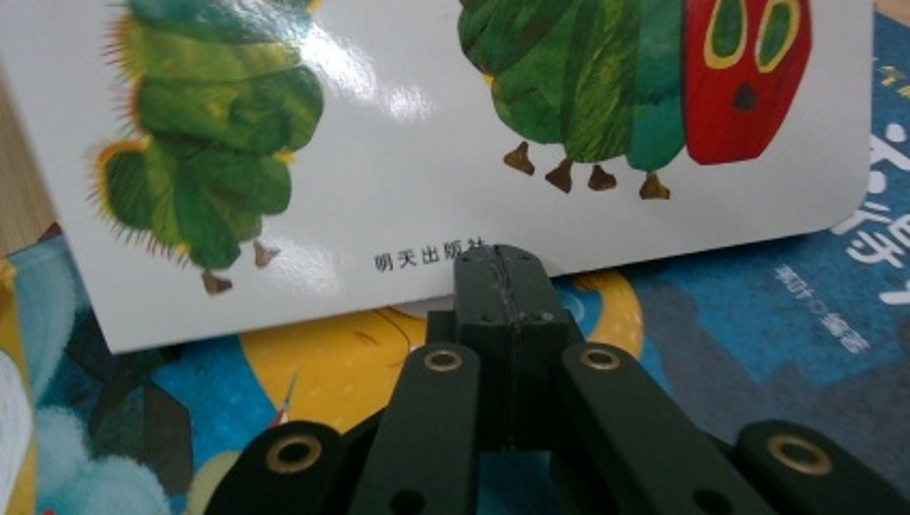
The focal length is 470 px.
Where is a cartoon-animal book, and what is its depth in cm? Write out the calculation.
Position in the image: (288, 144)
Endpoints: (46, 175), (866, 175)
Size in pixels = 866 - 46 = 820 px
Physical size ≈ 18.8 cm
Distance = focal length · physical size / size in pixels = 470 · 18.8 / 820 = 10.8 cm
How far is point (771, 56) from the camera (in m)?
0.106
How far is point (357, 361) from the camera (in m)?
0.113
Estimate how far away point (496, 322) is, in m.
0.072
